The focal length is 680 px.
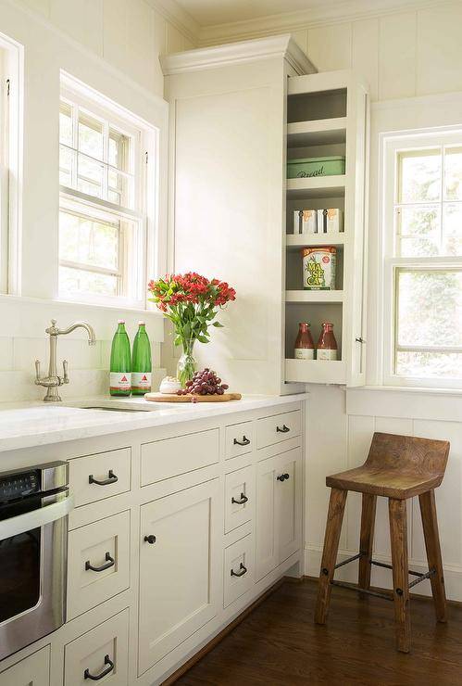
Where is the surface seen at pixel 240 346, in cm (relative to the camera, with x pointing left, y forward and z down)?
(-4, 327, 2)

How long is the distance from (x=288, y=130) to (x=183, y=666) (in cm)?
238

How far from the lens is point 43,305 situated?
256cm

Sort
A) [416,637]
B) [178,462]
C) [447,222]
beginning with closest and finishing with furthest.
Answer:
[178,462], [416,637], [447,222]

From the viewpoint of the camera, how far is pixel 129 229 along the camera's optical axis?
3.29 metres

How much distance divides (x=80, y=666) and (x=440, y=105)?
2.83 m

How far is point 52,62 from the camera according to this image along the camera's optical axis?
261 cm

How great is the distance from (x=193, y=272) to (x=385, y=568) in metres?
1.73

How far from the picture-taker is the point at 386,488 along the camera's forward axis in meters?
2.71

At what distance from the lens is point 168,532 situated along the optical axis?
2197 mm

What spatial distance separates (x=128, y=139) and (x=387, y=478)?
1986 mm

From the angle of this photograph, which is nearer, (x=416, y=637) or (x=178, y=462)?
(x=178, y=462)

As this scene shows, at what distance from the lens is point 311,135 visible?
3.30m

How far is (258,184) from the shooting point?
3246 mm

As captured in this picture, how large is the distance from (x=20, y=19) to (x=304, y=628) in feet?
8.49

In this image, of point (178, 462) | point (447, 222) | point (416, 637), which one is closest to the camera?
point (178, 462)

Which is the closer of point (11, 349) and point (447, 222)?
point (11, 349)

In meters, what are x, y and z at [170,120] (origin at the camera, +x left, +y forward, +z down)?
(0.30, 3.43, -1.12)

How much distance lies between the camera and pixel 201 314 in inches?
122

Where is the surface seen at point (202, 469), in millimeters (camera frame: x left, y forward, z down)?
(102, 2412, 449)

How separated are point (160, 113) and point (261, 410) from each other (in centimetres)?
157

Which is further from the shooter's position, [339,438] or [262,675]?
[339,438]

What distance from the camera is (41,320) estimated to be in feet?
8.40
